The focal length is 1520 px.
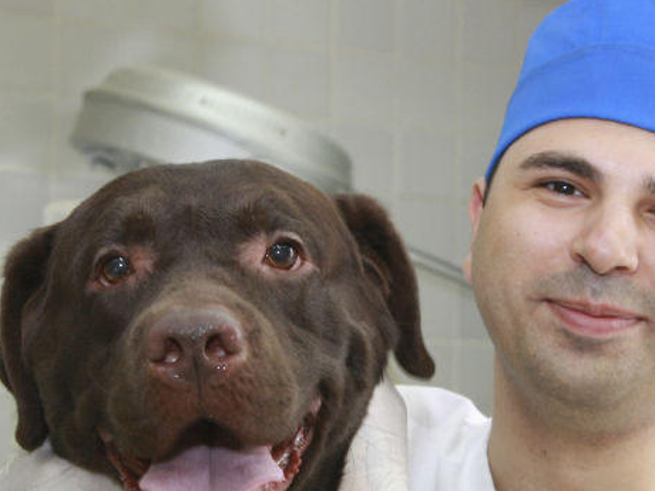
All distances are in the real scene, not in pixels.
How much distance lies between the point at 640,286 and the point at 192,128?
4.10ft

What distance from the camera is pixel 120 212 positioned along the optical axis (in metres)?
1.35

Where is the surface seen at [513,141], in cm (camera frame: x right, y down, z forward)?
(19, -11, 158)

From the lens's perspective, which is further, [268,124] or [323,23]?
[323,23]

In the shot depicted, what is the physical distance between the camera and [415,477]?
5.21 feet

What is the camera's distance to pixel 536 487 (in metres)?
1.52

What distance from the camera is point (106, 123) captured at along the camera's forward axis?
2.60 metres

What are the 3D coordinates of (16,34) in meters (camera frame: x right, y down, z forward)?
(-0.69, -0.47, 3.41)

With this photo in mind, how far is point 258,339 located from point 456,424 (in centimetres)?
54

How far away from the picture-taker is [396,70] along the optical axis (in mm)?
3737

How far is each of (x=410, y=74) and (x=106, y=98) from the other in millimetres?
1282

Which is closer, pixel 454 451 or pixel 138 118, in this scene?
pixel 454 451

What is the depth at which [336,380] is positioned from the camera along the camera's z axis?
1327 millimetres

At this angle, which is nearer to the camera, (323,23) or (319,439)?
(319,439)

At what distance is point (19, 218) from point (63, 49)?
0.40m

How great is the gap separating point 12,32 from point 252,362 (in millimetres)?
2390

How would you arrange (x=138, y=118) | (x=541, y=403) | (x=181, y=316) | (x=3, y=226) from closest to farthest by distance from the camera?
(x=181, y=316) → (x=541, y=403) → (x=138, y=118) → (x=3, y=226)

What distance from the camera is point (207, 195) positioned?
136 cm

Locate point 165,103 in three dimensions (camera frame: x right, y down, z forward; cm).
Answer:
(-27, -24, 255)

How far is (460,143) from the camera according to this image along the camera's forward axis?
12.4 ft

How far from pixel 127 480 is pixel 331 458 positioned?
0.20 metres

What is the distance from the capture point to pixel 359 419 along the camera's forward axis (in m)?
1.41

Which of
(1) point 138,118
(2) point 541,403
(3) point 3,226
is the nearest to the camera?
(2) point 541,403
